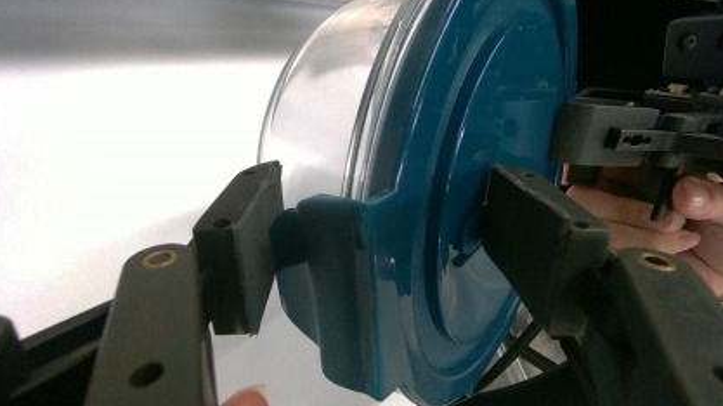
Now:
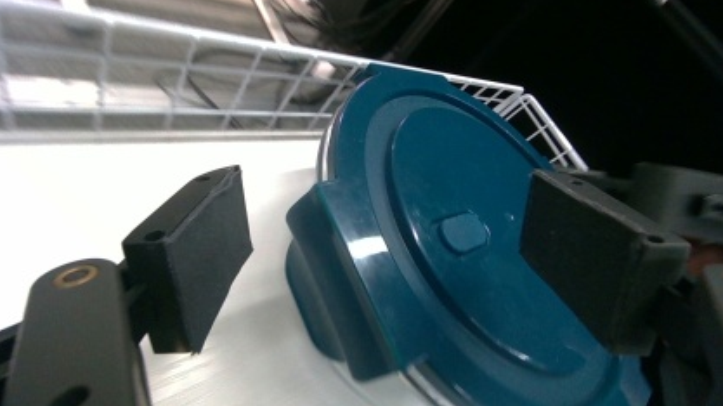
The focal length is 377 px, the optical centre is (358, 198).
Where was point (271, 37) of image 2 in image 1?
out of view
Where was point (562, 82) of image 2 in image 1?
out of view
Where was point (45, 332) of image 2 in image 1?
on the gripper
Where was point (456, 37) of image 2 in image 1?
out of view
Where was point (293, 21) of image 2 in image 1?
out of view
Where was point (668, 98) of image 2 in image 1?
out of view
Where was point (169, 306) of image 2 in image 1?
on the gripper
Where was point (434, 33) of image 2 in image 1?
out of view
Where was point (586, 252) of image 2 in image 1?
on the gripper
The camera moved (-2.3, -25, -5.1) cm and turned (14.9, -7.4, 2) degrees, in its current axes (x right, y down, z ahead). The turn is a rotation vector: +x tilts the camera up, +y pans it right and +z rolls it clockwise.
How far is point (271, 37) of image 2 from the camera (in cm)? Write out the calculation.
Match in image 1: out of view, so can't triangulate
Depth by eye ≈ 158.9 cm
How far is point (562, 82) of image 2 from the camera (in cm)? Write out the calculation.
Match in image 1: out of view, so can't triangulate
Depth by eye ≈ 119.5 cm
